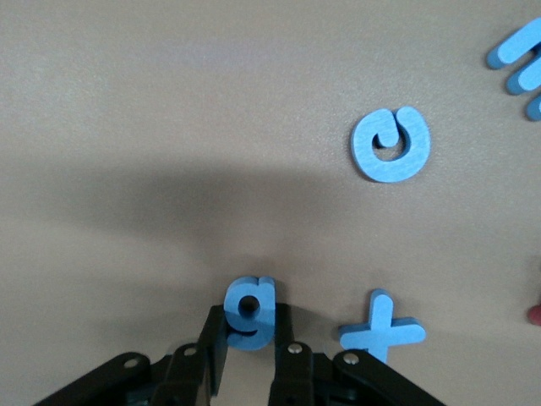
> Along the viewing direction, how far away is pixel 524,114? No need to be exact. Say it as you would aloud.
Fourteen centimetres.
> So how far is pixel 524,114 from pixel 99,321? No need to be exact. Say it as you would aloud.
Twenty-two centimetres.
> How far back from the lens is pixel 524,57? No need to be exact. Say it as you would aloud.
Thirteen centimetres.
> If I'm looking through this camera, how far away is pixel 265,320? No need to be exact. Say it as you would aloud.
Fourteen centimetres.
